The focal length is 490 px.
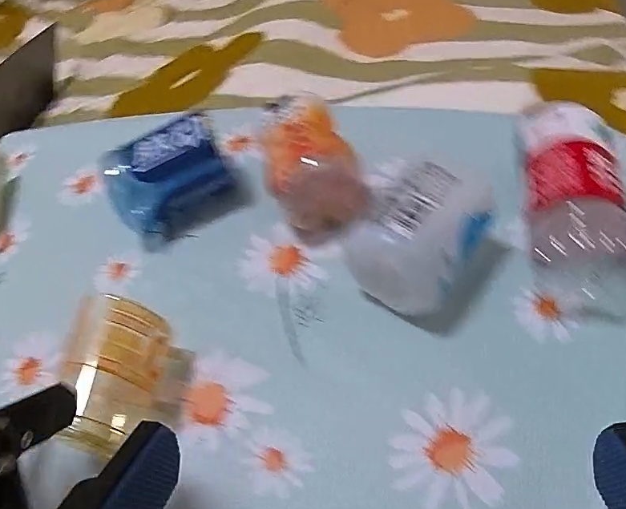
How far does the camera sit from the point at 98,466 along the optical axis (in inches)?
10.13

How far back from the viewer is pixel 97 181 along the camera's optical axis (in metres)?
0.42

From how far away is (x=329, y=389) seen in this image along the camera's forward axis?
26.0 centimetres

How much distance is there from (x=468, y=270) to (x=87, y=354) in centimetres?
22.3

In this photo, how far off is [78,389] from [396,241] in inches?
7.08

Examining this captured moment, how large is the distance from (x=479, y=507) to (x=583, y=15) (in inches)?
34.48

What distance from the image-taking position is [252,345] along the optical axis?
28.7 centimetres

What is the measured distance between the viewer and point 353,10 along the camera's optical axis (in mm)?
854

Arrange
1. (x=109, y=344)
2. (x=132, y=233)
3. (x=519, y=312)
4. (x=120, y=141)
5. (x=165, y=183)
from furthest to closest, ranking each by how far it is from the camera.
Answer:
(x=120, y=141) > (x=132, y=233) > (x=165, y=183) > (x=519, y=312) > (x=109, y=344)

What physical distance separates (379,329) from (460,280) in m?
0.06

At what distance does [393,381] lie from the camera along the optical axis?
0.840ft

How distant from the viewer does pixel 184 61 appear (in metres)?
0.90

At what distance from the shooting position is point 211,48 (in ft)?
2.90

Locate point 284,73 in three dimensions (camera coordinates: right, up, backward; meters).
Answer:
(-0.051, 0.285, -0.742)

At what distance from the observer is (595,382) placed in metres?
0.23

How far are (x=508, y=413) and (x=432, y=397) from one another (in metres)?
0.04

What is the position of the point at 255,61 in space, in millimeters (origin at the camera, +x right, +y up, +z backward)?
(-101, 317, -766)

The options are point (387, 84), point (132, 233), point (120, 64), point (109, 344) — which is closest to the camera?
point (109, 344)

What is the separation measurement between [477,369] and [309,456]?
10.1 centimetres

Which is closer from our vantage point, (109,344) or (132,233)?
(109,344)

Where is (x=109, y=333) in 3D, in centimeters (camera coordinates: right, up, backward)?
(-10.9, -3.9, -24.4)

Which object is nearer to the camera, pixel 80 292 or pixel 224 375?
pixel 224 375
